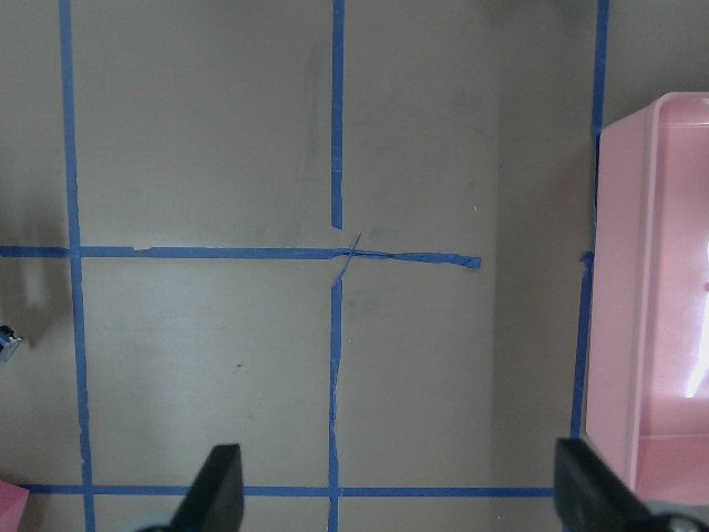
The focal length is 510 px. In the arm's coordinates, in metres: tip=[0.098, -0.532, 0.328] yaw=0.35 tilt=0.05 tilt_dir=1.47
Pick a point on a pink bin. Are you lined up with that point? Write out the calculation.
Pink bin: at (670, 451)
Where the gripper would land: (366, 307)
Gap right in the image: about 0.283 m
Gap up in the image: about -0.141 m
Image right, in the arm's axes = (cos(yaw), sin(yaw)) = (cos(0.35), sin(0.35)) = (0.939, 0.343)
Image up, in the arm's axes = (-sin(yaw), cos(yaw)) = (-0.343, 0.939)
Move = gap right * image right + gap up * image up = 0.283 * (0.939, 0.343) + (-0.141) * (-0.343, 0.939) = (0.314, -0.035) m
Goal = tip + move = (0.098, -0.532) + (0.314, -0.035) = (0.412, -0.567) m
Length of the move = sqrt(0.314^2 + (-0.035)^2) = 0.316 m
Lined up (within 0.02 m)? 0.316 >= 0.02, so no
